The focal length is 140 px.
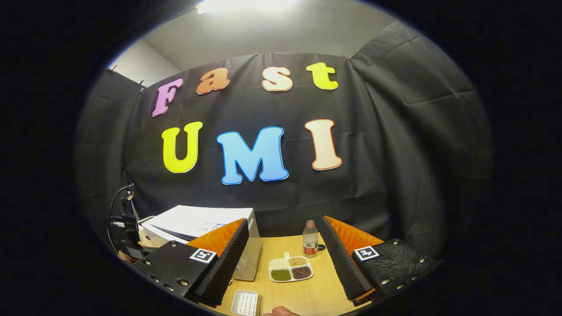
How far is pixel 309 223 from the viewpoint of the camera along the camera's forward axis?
0.453m

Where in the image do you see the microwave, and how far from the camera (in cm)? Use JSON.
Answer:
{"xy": [197, 219], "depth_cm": 42.0}

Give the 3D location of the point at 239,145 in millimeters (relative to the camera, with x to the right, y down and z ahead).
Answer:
(-218, -90, 691)

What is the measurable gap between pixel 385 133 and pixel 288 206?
2.300ft

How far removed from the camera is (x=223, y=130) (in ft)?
2.229

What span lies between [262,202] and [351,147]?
579 mm

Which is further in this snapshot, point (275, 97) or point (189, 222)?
point (275, 97)

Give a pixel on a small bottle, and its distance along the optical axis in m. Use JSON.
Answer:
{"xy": [310, 239], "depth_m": 0.438}

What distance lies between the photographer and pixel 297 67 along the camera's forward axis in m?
0.719

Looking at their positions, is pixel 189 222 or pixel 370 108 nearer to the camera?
pixel 189 222

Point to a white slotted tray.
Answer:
(245, 303)

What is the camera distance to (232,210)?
1.741 feet

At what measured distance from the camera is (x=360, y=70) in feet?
2.139

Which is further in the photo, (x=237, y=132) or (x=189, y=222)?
(x=237, y=132)

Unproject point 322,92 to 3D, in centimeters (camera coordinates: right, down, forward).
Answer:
(23.8, -46.3, 72.3)

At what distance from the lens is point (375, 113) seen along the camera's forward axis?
0.661m

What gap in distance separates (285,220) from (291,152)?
0.415m

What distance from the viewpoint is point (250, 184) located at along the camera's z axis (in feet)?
2.274

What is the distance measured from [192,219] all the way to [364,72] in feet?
4.276

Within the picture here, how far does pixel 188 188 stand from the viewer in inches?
25.85
